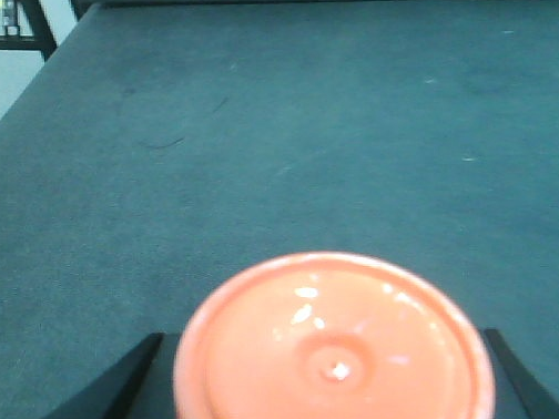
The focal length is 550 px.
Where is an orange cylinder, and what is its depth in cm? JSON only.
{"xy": [333, 378], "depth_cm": 8.2}
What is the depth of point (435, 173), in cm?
43.8
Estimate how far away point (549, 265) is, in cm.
36.7
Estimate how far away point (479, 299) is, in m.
0.35
